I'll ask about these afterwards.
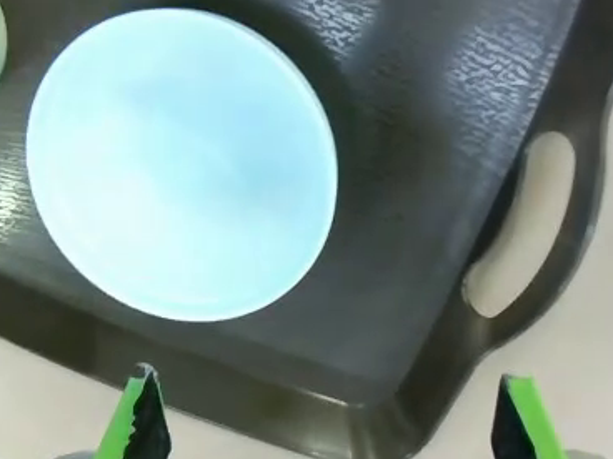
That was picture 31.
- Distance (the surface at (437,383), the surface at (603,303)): 8.5 cm
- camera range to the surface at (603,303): 24.6 cm
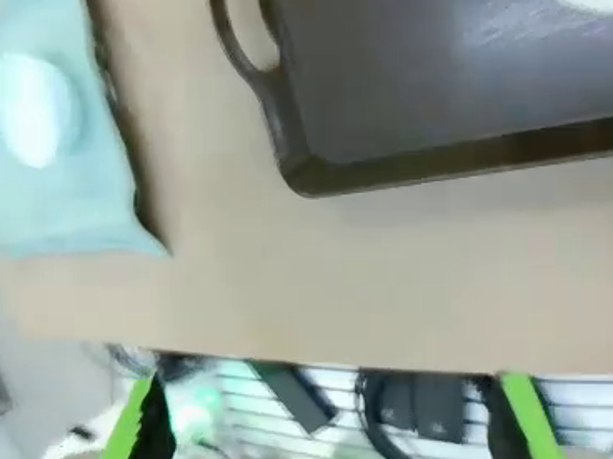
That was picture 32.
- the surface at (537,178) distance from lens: 37.1 cm
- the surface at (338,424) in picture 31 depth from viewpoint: 28.8 cm
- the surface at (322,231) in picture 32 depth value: 49.1 cm
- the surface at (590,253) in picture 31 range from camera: 23.8 cm
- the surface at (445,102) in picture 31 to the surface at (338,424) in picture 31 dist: 16.2 cm
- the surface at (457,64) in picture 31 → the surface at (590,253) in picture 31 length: 9.8 cm
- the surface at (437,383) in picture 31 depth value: 27.3 cm
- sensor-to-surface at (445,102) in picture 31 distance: 22.6 cm
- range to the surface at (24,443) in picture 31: 36.3 cm
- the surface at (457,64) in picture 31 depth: 21.9 cm
